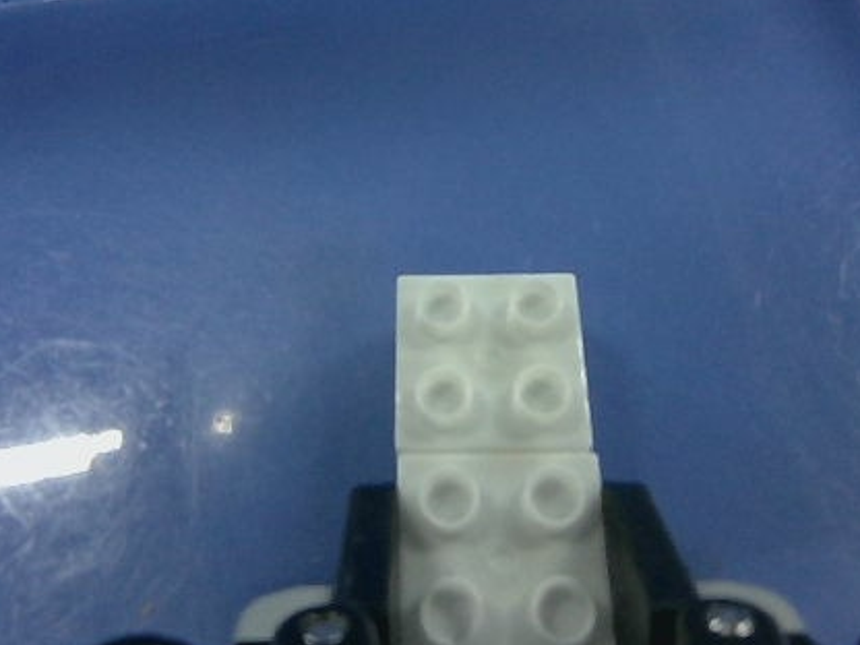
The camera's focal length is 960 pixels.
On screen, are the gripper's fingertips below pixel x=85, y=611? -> No.
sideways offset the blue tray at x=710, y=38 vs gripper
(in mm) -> Estimate: 53 millimetres to the right.
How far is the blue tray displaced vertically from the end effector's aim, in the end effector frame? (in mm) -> The blue tray is 89 millimetres up.
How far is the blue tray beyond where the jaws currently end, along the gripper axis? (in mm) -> Roughly 73 millimetres ahead of the tips.
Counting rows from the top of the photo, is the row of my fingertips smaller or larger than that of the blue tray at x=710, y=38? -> The row number is larger for the fingertips.
